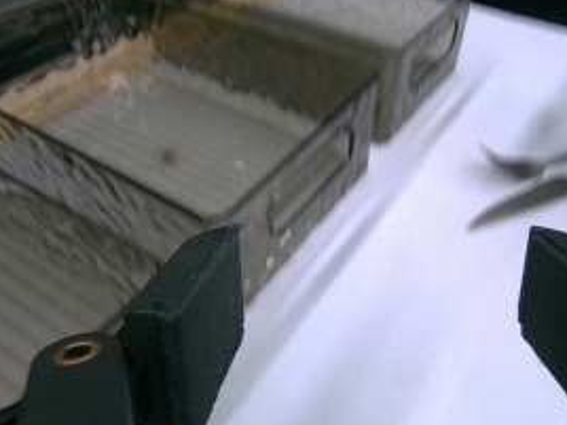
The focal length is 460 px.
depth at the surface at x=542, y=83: 40 cm.
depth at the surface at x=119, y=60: 43 cm.
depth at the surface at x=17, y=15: 36 cm.
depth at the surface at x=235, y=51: 35 cm.
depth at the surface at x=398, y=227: 30 cm.
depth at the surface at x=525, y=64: 42 cm.
